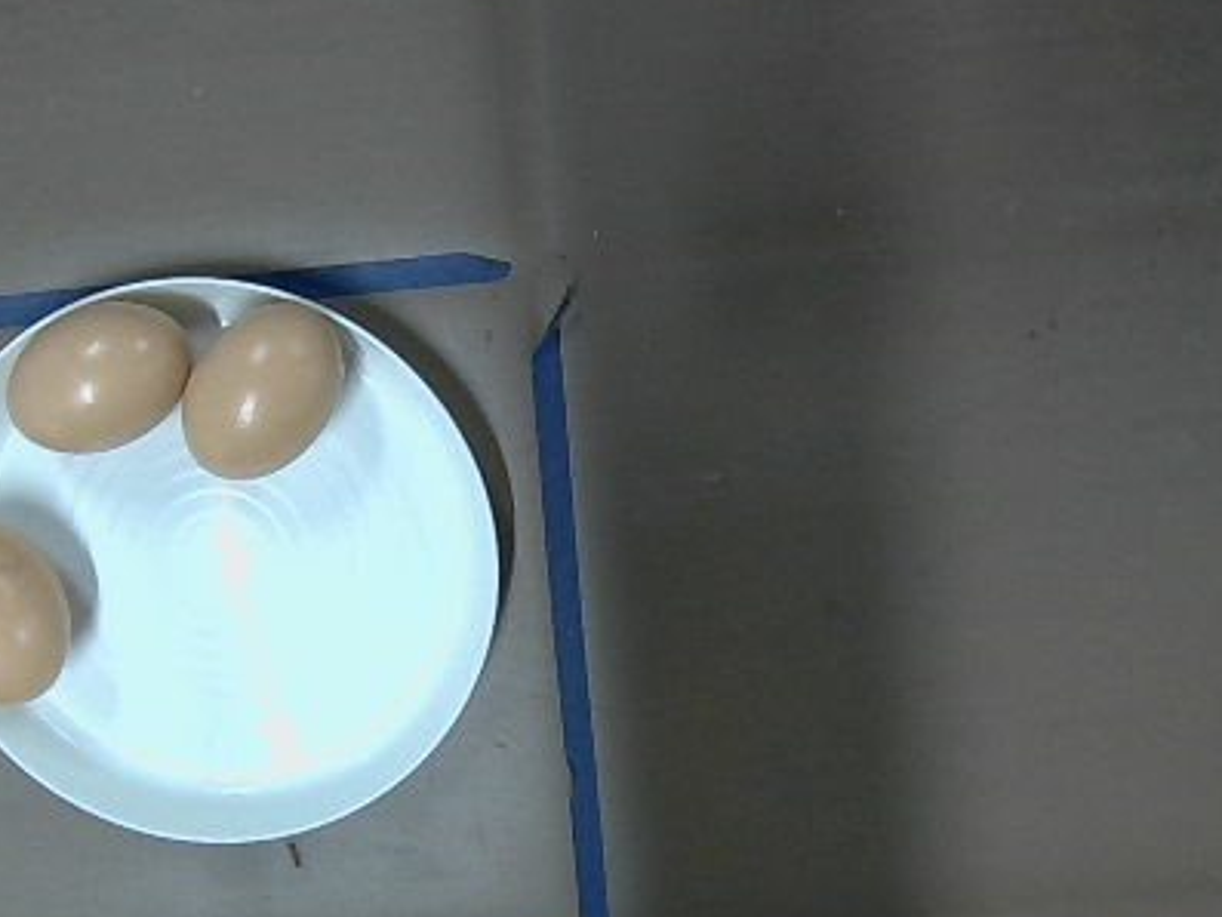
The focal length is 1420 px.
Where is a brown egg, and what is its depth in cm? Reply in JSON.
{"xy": [103, 370], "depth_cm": 41.2}
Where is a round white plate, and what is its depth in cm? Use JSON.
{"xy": [281, 632], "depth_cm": 46.1}
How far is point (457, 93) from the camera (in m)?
0.429
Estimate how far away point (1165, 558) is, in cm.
45.5
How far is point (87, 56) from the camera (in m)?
0.428
